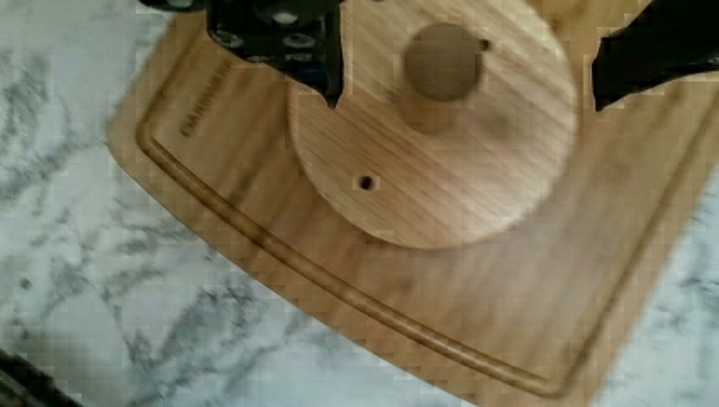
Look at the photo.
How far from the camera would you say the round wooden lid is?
24.7 cm
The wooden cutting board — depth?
27.4 cm
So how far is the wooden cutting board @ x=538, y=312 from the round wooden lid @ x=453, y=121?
11.1 cm
